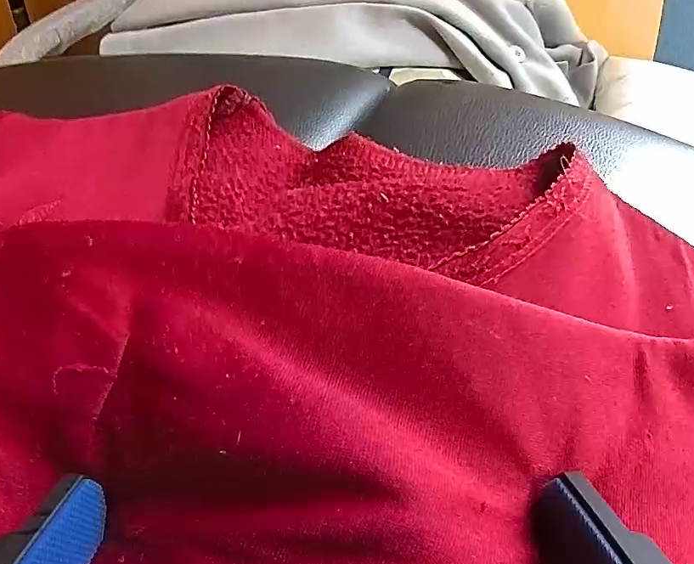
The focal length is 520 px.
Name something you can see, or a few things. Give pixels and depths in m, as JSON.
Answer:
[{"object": "grey garment", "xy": [339, 8], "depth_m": 0.516}, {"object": "black table", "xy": [682, 186], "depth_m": 0.223}, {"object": "dark red sweatshirt", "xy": [322, 391], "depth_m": 0.108}]

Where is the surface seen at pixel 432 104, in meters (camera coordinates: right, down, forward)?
(0.048, -0.097, 0.272)

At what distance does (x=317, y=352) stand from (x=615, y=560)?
3.05 inches

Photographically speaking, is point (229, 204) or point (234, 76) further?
point (234, 76)

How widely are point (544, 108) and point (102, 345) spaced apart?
0.258m

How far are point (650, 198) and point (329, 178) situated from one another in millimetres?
154

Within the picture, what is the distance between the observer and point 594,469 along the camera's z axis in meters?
0.104

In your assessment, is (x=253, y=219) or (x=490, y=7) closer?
(x=253, y=219)

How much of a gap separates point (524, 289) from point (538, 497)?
0.190ft

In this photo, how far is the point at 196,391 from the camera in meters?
0.108

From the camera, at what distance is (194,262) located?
0.131 metres

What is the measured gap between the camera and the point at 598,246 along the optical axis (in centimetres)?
14.5

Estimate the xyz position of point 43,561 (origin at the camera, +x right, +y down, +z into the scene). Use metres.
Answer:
(-0.056, 0.051, 0.074)

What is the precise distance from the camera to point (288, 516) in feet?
0.317

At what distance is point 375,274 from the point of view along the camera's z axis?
0.407 ft

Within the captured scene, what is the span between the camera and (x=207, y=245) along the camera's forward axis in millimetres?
134

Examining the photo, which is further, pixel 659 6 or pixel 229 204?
pixel 659 6

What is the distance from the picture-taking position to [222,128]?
198 millimetres
